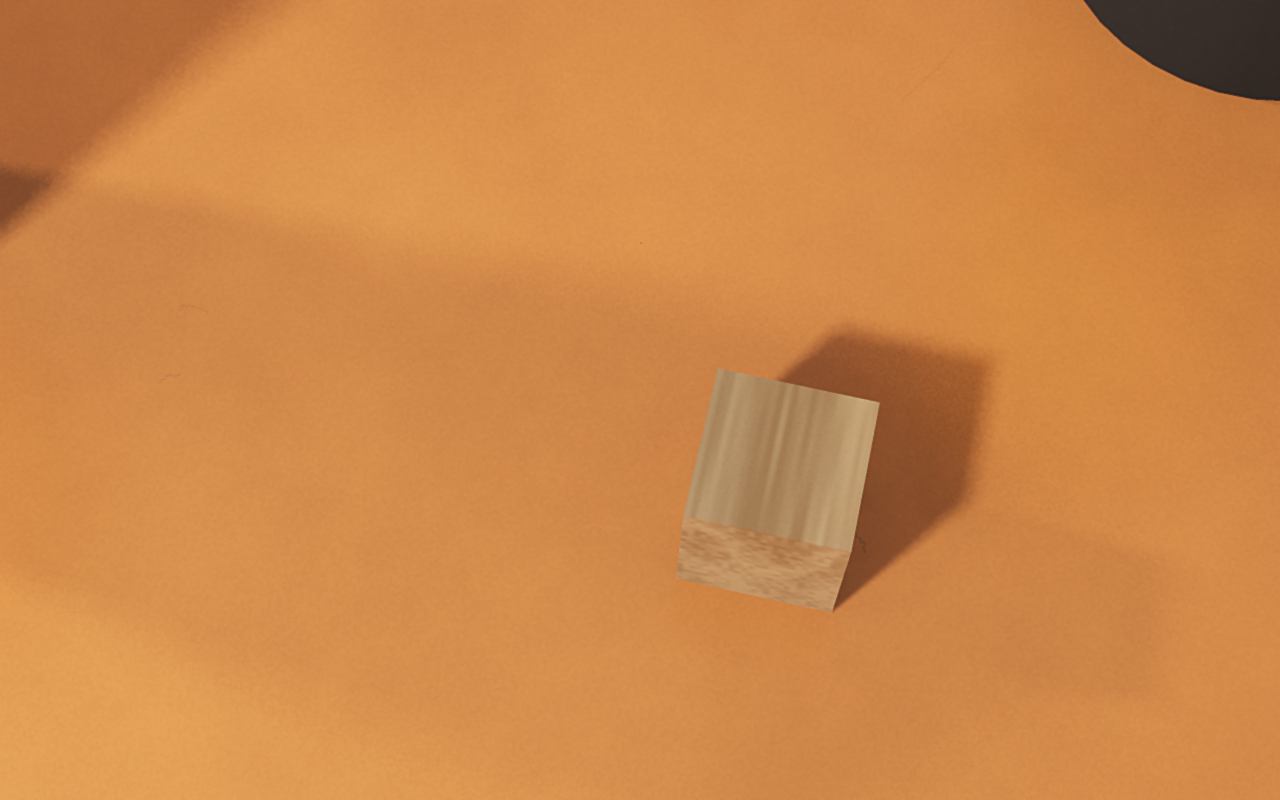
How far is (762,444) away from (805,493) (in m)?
0.010

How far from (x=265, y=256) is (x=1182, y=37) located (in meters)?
0.170

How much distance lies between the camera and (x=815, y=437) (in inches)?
12.02

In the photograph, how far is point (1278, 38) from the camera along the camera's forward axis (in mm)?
352

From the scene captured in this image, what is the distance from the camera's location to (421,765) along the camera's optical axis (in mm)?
307

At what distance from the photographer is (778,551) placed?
0.303m

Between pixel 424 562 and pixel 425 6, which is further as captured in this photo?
pixel 425 6

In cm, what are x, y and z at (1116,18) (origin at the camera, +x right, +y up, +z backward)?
(8.9, 7.2, -37.0)

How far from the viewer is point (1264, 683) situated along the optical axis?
0.317 m

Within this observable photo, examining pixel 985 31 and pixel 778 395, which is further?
pixel 985 31

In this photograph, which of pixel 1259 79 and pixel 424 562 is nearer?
pixel 424 562

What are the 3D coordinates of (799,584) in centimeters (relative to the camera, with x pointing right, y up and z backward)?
(2.5, -2.9, -31.2)

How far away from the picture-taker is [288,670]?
313mm

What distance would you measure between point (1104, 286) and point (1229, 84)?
0.050m

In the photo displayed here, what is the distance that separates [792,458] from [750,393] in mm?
13

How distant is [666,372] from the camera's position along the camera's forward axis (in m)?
0.339

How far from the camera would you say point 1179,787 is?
12.14 inches
